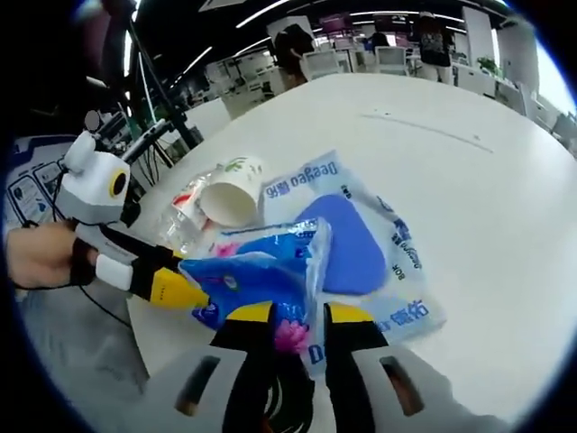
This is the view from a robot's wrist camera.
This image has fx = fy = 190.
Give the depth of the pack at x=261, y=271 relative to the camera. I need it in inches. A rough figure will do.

Close to 5 inches.

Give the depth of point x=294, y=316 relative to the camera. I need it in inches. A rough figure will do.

Close to 5 inches.

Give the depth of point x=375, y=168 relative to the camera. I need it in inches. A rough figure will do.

Close to 9 inches.

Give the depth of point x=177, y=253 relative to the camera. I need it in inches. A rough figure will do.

Close to 7 inches.

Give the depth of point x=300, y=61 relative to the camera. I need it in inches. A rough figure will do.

Close to 80 inches.

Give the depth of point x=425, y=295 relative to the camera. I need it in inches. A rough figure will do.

Close to 4 inches.

